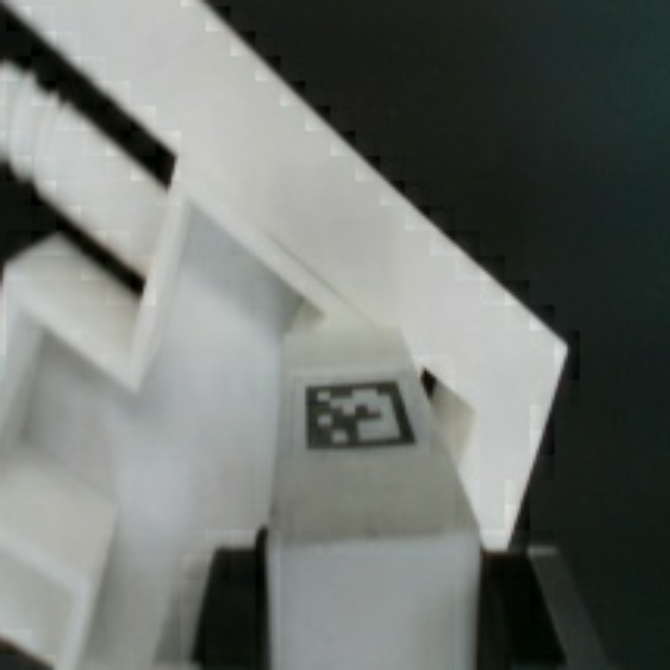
Q1. Could you estimate how far the ribbed peg is from the camera in meters? Tell me briefly.
A1. The camera is 0.130m from the ribbed peg.

Q2. distance from point (484, 123) to point (618, 63) in meters? Tell me briefly.
A2. Close to 0.046m.

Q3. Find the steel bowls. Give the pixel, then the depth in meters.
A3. I can't spot any steel bowls.

Q4. Point to a flat white board.
A4. (356, 201)

